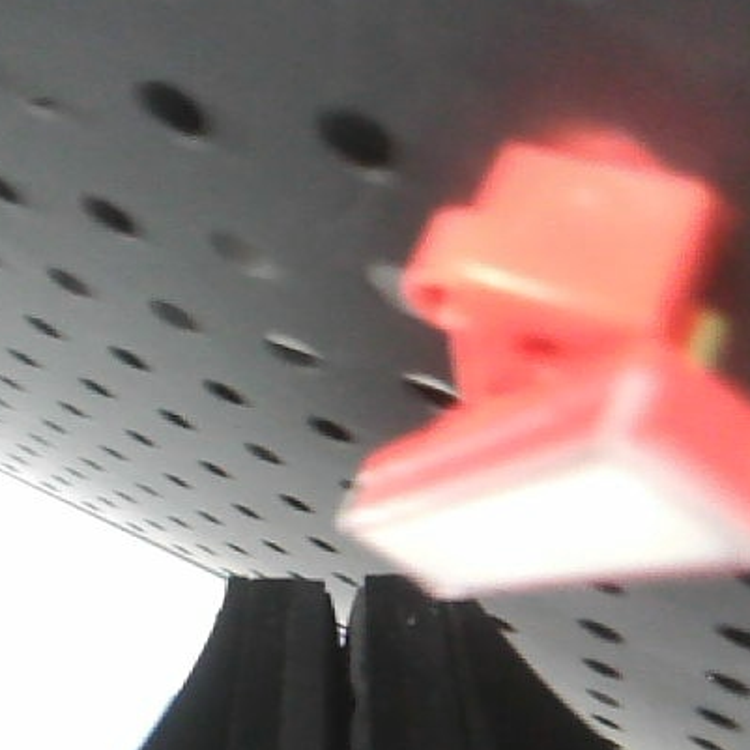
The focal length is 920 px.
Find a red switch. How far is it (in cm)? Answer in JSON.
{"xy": [593, 455], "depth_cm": 6.3}
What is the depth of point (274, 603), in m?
0.102
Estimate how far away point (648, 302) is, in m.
0.063
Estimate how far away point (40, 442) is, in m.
0.234
